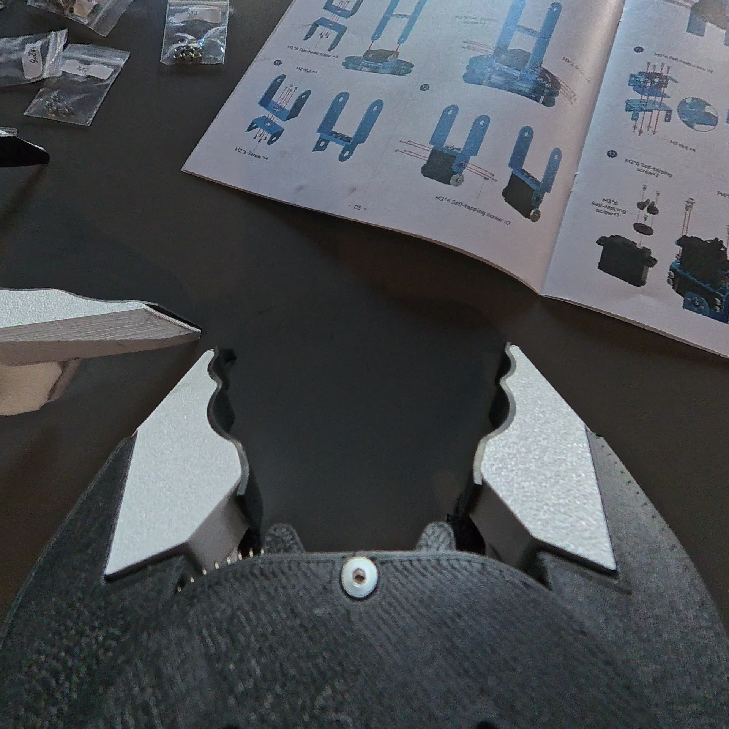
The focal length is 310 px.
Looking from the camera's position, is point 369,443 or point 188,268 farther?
point 188,268

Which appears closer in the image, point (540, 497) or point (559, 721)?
point (559, 721)

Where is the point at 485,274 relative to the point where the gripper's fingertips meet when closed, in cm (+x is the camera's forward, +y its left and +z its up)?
(0.3, -6.4, 3.3)

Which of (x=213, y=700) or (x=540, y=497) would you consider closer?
(x=213, y=700)

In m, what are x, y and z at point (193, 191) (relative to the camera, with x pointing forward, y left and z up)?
(0.169, 0.094, 0.095)

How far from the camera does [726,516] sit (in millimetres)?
128

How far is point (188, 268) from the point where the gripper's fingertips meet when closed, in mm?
96

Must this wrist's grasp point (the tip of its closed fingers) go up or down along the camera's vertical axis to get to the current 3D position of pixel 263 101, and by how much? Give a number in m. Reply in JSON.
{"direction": "up", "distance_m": 0.144}

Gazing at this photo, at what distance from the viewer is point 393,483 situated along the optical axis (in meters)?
0.132

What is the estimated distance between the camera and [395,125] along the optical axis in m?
0.170

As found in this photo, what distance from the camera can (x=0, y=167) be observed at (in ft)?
0.516

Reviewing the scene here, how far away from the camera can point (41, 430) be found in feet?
0.453

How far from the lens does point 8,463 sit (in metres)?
0.135

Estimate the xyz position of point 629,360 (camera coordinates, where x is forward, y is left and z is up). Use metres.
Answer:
(0.145, -0.125, 0.002)

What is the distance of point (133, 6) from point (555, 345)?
1.123 feet

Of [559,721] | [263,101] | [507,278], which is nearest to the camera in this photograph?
[559,721]

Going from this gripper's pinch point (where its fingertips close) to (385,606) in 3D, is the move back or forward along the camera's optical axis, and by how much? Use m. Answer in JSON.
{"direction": "back", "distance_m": 0.106}

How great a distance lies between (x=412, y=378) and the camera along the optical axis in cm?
14.4

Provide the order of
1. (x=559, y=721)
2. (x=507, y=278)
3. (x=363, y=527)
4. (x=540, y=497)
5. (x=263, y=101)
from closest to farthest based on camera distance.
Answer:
1. (x=559, y=721)
2. (x=540, y=497)
3. (x=363, y=527)
4. (x=507, y=278)
5. (x=263, y=101)

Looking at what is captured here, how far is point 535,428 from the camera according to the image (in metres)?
0.084

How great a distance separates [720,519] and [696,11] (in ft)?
1.005

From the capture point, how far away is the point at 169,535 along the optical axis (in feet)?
0.197

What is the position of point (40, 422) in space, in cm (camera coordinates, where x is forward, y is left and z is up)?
(13.9, 14.7, -2.6)

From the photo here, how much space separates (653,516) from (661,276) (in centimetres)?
14.8

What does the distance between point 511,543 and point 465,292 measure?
11.9cm

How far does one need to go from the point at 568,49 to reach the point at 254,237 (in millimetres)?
211

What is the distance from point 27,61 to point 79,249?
143 millimetres
